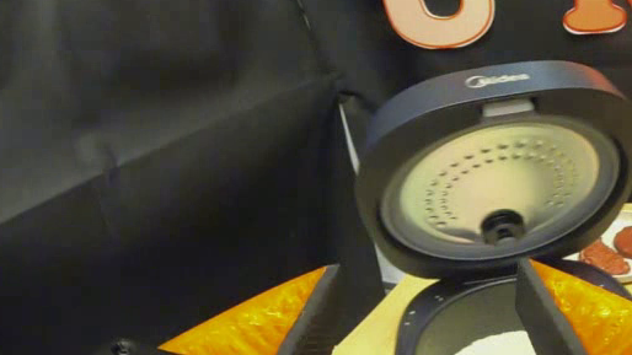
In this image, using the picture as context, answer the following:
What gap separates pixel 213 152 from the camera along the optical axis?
813 millimetres

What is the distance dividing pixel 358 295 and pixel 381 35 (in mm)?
1016

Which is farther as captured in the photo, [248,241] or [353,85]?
[353,85]

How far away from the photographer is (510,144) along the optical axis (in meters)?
0.253

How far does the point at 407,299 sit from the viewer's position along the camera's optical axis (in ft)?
2.070

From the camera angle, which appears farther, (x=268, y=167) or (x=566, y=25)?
(x=268, y=167)

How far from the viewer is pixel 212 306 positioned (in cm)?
85.5

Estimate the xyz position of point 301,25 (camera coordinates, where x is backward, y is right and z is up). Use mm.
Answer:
(-1028, -55, 476)

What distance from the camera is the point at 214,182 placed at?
2.703ft

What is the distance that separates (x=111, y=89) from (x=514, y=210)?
2.188 feet

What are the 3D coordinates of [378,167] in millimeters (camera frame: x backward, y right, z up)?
(-273, 43, 8)

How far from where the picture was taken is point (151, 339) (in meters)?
0.723

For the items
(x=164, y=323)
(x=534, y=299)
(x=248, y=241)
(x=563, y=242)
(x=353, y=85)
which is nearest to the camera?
(x=534, y=299)

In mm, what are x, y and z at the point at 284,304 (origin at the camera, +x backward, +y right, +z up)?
(-132, -13, -50)

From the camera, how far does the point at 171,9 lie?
0.719 m

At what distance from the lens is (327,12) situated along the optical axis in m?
0.993

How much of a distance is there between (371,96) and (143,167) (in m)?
0.664

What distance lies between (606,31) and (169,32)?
2.840 ft

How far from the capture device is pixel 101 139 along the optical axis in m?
0.622

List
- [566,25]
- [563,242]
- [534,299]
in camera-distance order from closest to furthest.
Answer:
1. [534,299]
2. [563,242]
3. [566,25]

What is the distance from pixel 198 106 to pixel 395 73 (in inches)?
21.03

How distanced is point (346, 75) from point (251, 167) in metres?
0.412

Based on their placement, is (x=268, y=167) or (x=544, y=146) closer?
(x=544, y=146)
